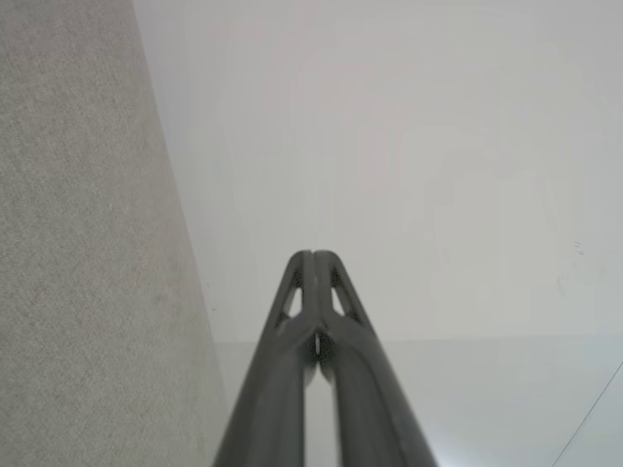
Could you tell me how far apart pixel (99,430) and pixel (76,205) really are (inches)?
5.1 inches
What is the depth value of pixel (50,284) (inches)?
7.9 inches
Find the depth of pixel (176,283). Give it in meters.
0.364 meters
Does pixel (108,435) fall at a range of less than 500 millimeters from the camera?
yes
